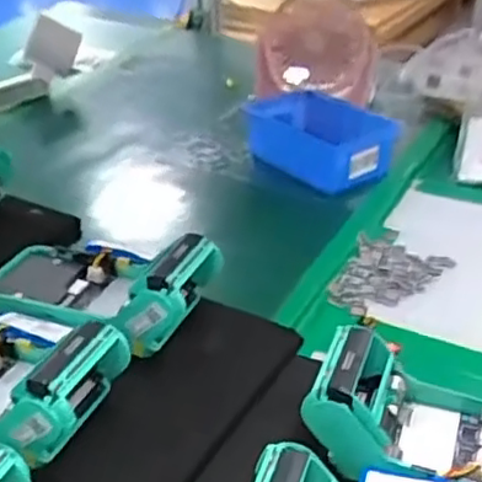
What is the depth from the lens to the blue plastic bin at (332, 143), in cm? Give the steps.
Edges: (244, 111), (389, 167)
Real size across the view ≈ 16.5 cm
Apparent size = sqrt((389 - 244)^2 + (167 - 111)^2) = 155 px
Focal length ≈ 740 px
Depth = focal length * real size / apparent size = 740 * 16.5 / 155 = 78.8 cm
